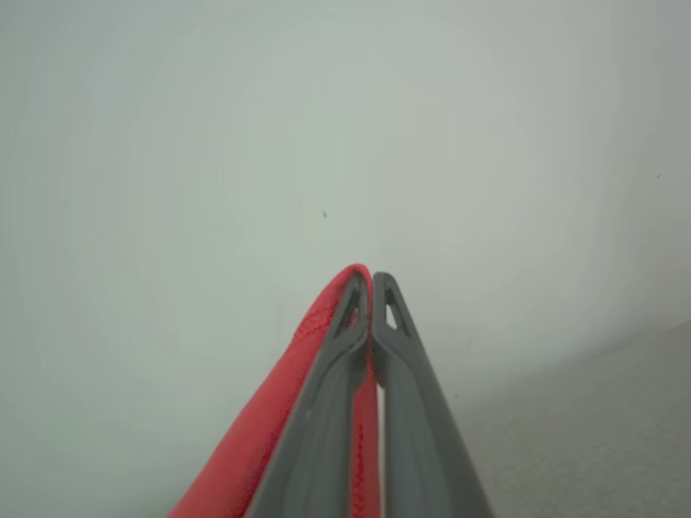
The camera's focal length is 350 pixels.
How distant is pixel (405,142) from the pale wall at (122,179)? 0.35 m
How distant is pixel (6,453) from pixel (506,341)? 0.74 m
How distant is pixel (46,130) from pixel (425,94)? 0.45 m
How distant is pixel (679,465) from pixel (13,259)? 0.74 m
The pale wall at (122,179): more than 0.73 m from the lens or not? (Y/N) N
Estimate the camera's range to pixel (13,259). 0.41 m
